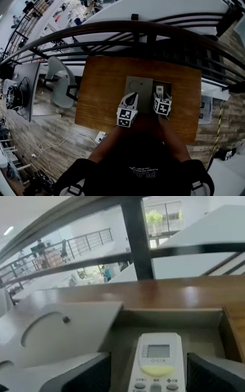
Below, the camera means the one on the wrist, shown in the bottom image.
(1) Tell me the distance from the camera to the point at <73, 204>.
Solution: approximately 0.363 metres
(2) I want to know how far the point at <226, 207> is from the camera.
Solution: approximately 1.137 metres
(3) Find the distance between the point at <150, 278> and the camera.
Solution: approximately 0.420 metres
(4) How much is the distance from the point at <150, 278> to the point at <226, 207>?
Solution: approximately 1.804 metres
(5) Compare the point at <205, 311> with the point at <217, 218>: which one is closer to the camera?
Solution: the point at <205, 311>
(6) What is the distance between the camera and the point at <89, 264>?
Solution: approximately 0.516 metres
